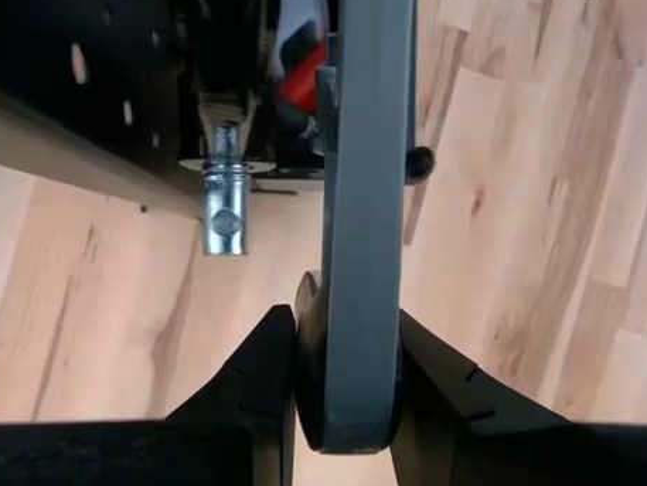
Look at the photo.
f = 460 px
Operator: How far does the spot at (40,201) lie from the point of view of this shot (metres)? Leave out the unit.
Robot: 0.343
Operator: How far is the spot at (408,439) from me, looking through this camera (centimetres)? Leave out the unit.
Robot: 7.8
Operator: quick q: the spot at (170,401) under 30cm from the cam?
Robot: Nope.
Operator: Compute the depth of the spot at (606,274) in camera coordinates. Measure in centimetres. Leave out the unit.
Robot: 44.7
